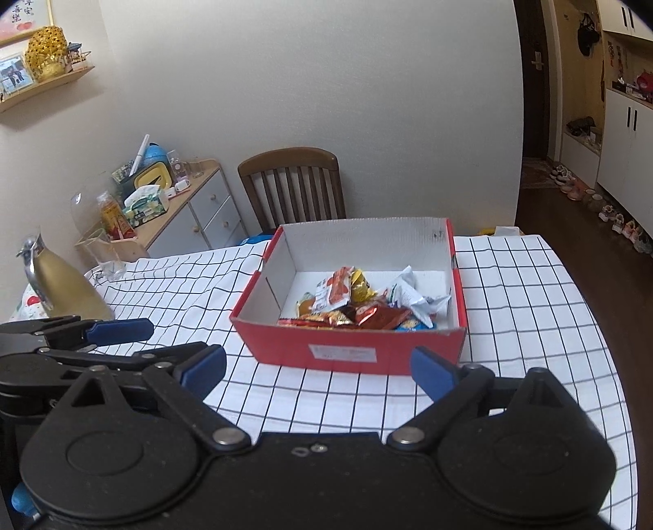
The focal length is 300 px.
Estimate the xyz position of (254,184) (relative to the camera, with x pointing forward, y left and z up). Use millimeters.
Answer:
(1224, 278, 393)

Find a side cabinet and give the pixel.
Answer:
(184, 212)

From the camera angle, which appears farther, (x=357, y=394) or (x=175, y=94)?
(x=175, y=94)

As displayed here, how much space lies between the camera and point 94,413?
53 millimetres

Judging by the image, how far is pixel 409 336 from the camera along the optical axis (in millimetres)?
296

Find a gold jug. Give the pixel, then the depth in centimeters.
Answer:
[61,285], 45.0 centimeters

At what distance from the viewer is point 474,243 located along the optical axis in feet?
1.704

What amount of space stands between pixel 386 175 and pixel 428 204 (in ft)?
0.730

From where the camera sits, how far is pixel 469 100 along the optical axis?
87.5 centimetres

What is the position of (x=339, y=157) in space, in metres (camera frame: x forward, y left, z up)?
(1.122, -0.077, 0.470)

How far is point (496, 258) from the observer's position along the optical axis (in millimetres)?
477

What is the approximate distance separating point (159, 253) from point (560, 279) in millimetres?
990

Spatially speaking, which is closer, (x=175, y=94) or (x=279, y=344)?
(x=279, y=344)

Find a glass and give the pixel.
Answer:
[104,253]

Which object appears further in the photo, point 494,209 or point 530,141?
point 530,141

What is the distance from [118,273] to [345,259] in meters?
0.651

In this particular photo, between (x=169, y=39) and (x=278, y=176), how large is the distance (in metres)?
0.774

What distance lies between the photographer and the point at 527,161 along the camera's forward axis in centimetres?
220.2

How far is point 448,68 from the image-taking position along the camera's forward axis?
2.663ft

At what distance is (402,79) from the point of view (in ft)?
2.882
